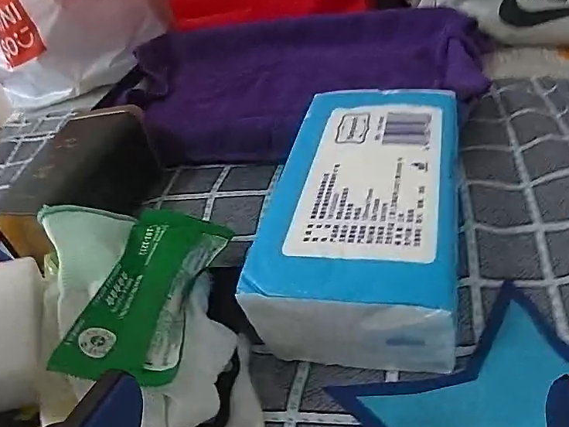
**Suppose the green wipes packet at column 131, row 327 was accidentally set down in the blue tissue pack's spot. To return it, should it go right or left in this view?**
left

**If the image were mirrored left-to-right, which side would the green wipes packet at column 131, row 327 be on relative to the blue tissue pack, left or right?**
right

